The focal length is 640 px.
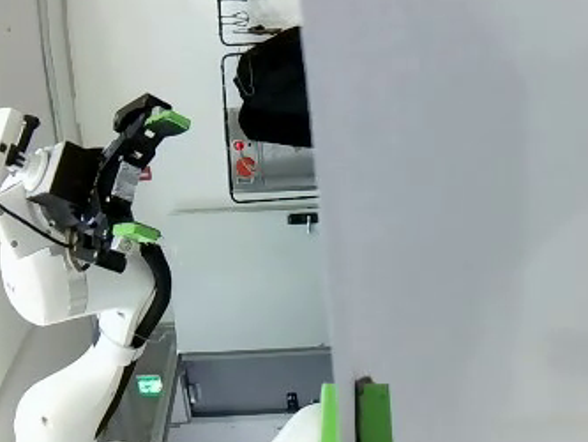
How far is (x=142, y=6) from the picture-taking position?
410.1cm

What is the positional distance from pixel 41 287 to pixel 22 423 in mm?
240

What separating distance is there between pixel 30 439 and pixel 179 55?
377.7 cm

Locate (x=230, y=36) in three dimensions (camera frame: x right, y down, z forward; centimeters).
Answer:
(-43.9, -123.4, 415.2)

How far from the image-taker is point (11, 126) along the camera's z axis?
536mm

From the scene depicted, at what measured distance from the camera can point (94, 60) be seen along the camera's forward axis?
167.86 inches

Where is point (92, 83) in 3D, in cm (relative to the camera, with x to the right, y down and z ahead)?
(-144.4, -97.0, 433.2)

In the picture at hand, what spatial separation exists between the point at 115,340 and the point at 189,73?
372.5 centimetres

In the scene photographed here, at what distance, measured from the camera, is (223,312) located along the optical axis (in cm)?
502.4

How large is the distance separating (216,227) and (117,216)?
422.6 centimetres

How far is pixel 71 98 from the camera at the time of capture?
4.331 m

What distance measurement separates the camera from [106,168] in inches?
21.59

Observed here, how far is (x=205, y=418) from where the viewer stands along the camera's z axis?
5438mm

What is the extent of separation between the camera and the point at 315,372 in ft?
17.471

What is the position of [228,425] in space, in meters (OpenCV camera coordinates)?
(-0.579, 1.737, 5.261)

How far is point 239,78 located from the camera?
417.7 centimetres
